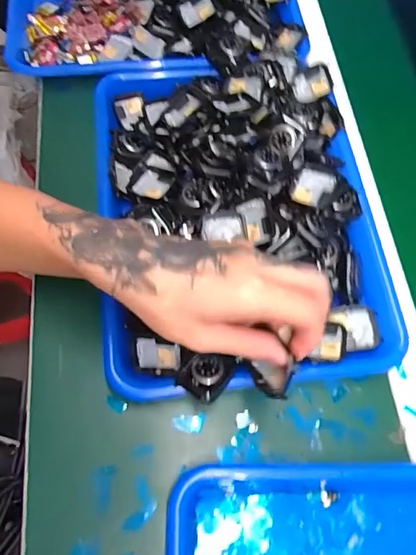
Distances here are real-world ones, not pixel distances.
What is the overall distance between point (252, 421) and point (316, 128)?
0.282 meters

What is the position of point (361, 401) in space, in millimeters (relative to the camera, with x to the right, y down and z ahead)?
(127, 103, 392)

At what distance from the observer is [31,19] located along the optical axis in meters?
0.493

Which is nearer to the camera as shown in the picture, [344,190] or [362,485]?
[362,485]

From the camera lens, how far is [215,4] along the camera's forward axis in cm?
50.7

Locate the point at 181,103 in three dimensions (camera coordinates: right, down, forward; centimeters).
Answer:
(-2.6, -17.3, 45.0)

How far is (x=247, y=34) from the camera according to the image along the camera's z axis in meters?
0.496

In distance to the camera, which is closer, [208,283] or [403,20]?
[208,283]

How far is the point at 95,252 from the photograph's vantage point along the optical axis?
288 mm

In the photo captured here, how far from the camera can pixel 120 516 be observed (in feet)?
1.156

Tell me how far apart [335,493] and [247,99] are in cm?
35.6

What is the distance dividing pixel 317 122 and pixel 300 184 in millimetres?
85

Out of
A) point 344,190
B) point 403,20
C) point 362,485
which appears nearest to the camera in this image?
point 362,485

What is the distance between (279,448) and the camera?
37.7 cm

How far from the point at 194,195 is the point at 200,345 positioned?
0.168m

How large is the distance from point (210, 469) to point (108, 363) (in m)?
0.109

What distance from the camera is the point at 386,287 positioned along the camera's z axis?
40.2cm

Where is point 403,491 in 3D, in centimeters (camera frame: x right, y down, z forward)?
(14.7, 16.1, 36.1)

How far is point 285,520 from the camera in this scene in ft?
1.148

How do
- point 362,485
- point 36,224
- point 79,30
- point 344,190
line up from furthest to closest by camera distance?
point 79,30, point 344,190, point 362,485, point 36,224

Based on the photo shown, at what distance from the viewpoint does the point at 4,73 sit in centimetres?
130.8

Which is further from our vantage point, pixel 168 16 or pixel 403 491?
pixel 168 16

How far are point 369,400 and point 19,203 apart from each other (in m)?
0.319
